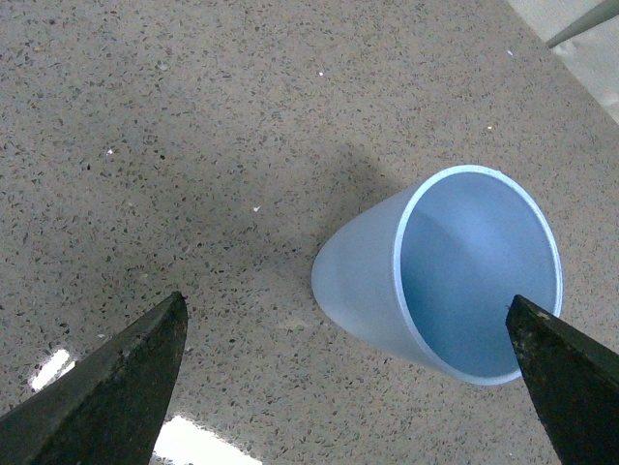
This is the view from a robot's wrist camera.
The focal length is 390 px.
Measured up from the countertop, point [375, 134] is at 0 mm.
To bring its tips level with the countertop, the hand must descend 115 mm.
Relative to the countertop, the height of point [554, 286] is 104 mm.
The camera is 206 mm above the countertop.
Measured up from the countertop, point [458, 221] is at 72 mm.
